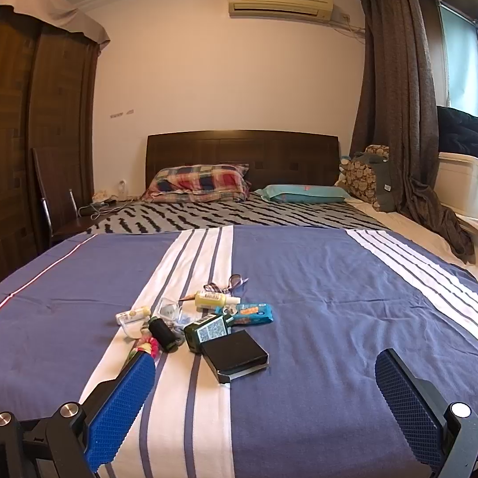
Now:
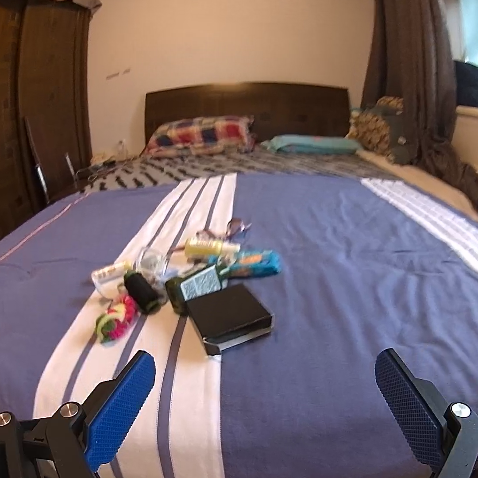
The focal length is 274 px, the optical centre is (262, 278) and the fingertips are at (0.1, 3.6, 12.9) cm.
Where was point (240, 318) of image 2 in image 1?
[244, 356]
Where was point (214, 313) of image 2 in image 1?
[223, 352]
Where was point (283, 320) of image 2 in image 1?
[275, 359]
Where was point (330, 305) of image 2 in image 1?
[312, 347]
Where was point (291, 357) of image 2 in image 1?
[280, 385]
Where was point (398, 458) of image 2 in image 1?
[363, 458]
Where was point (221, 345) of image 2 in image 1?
[230, 376]
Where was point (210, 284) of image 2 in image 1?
[218, 330]
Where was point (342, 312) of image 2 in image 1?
[321, 353]
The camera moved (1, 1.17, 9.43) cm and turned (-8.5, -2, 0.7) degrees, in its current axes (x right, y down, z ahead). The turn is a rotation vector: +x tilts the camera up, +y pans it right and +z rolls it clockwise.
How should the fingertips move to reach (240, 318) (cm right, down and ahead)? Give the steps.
Match in image 1: (244, 356)
Lens distortion: too large to triangulate
Estimated depth ≈ 26.0 cm
Right of the camera = (x - centre x) · depth / focal length = (240 - 262) · 26.0 / 274 = -2.1 cm
Down from the camera = (y - centre y) · depth / focal length = (318 - 278) · 26.0 / 274 = 3.8 cm
From the fingertips = (right, down, depth) - fingertips = (-2.1, 3.8, 26.0) - (0.1, 3.6, 12.9) = (-2.2, 0.2, 13.1) cm
Between the fingers? no
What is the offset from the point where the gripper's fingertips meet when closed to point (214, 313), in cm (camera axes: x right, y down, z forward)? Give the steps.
Match in image 1: (223, 352)
Lens distortion: small
Corrected for the turn = (223, 352) rotated by (8.5, 2, -0.7) degrees = (234, 310)
Shift in x = 234 - 214 = 20 px
Pixels from centre = 234 - 262 = -28 px
Depth = (focal length · move right - pixels from centre · move ahead) / shift = (274 · 1 - (-28) · 9.43) / 20 = (274 - (-264.04)) / 20 = 538.04 / 20 = 26.9 cm
Right of the camera = (x - centre x) · depth / focal length = (214 - 262) · 26.9 / 274 = -4.7 cm
Down from the camera = (y - centre y) · depth / focal length = (313 - 278) · 26.9 / 274 = 3.4 cm
From the fingertips = (right, down, depth) - fingertips = (-4.7, 3.4, 26.9) - (0.1, 3.6, 12.9) = (-4.8, -0.2, 14.0) cm
Between the fingers? no
